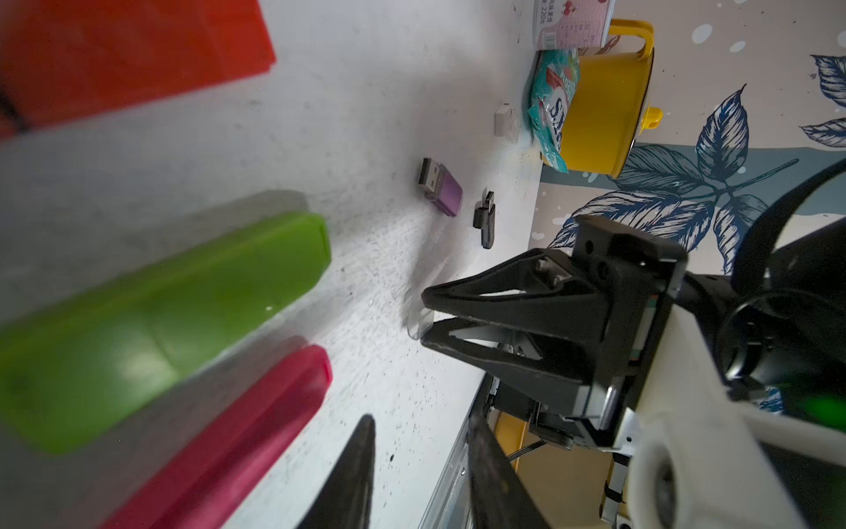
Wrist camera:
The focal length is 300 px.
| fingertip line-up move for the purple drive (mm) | right 10 / up 50 |
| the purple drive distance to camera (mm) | 146 |
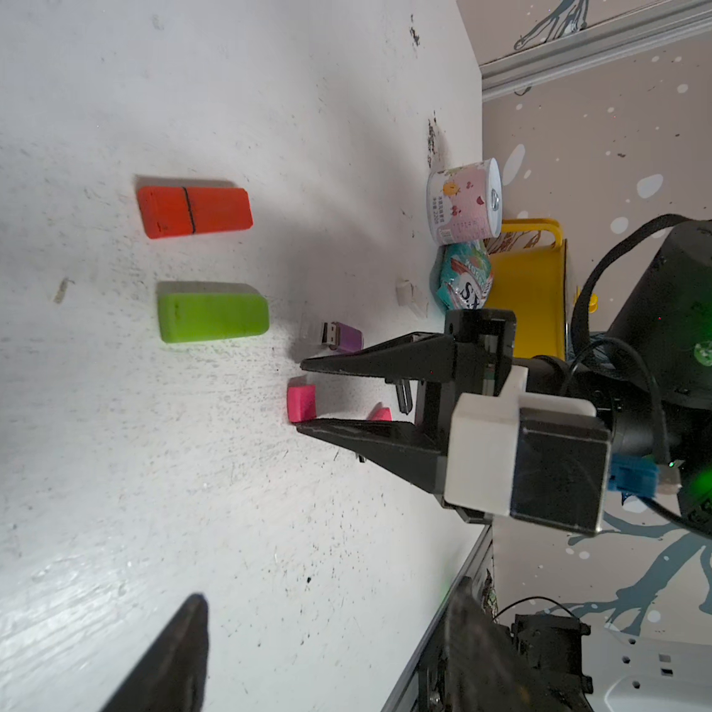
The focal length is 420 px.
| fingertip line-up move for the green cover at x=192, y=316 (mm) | left 52 / up 31 |
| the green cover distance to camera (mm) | 165 |
